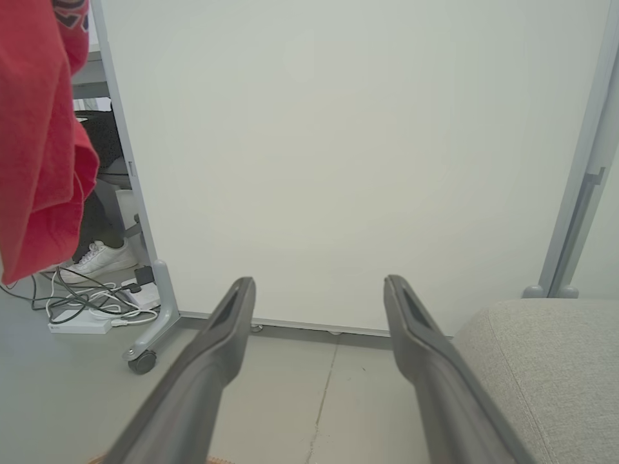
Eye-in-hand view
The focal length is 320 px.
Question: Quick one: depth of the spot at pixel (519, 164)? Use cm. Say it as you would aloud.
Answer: sixty-one centimetres

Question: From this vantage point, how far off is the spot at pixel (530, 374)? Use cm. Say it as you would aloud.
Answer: thirty-two centimetres

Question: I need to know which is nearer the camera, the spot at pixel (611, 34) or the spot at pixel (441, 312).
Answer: the spot at pixel (611, 34)

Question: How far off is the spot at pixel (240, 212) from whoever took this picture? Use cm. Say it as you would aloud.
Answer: seventy-six centimetres

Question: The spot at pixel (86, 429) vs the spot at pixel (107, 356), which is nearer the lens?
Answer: the spot at pixel (86, 429)

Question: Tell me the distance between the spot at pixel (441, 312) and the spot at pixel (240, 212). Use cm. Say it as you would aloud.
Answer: fifty-four centimetres

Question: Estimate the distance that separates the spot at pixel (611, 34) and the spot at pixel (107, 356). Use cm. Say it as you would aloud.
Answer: one hundred thirty-one centimetres

